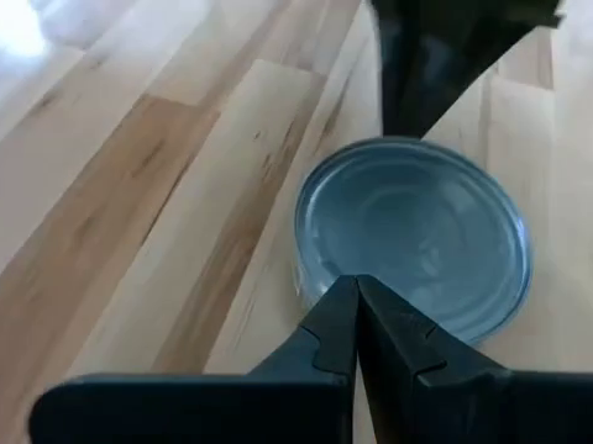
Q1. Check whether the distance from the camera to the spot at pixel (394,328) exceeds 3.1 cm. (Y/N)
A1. Y.

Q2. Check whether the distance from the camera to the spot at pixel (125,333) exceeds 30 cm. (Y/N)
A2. N.

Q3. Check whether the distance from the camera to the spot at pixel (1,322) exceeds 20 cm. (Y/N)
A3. N.

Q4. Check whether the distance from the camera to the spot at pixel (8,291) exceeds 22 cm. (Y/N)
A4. N.

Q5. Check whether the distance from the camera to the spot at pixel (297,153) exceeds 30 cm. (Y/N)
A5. N.

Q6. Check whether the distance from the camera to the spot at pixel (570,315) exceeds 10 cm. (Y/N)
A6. Y.

